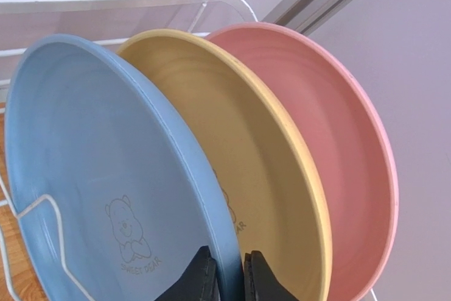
- Which vertical rule-of-thirds line is the blue plate at column 105, row 152 nearer to: right or left?
= left
- Would a gripper nudging the pink plate at column 322, row 94 straight to the image's closest side edge push it right or left?
= right
